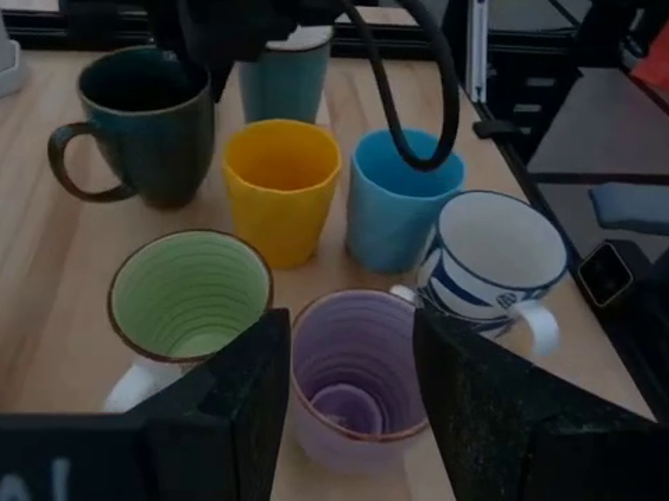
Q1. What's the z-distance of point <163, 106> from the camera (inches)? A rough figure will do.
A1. Approximately 15 inches

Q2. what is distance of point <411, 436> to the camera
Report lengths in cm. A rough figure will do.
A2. Approximately 21 centimeters

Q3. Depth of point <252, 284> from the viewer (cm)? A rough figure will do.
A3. Approximately 26 centimeters

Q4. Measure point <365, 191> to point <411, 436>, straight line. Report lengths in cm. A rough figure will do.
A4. Approximately 18 centimeters

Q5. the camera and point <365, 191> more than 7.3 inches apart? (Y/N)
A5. Y

